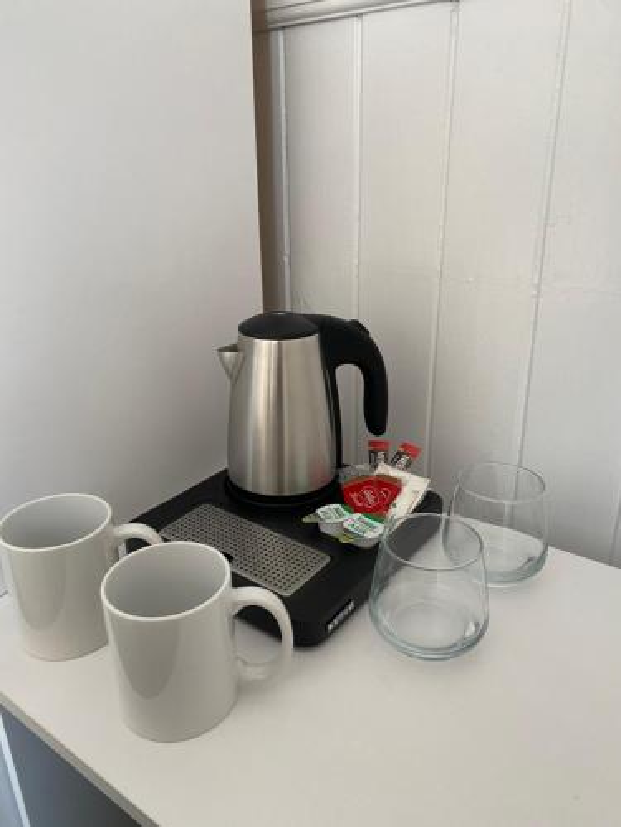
- est. length of the kettle lid at 279,326 (inches): 2.7
- the kettle lid at 279,326 depth estimate (inches): 33.5
- the electric kettle at 295,401 width, estimated (inches): 6.6
- the clear drinking glass at 429,586 est. width (inches): 3.7
- farther item, the electric kettle at 295,401 vs the white ceramic mug at 181,639: electric kettle
- gripper opening for the white sachet at 406,492 (inches): 1.6
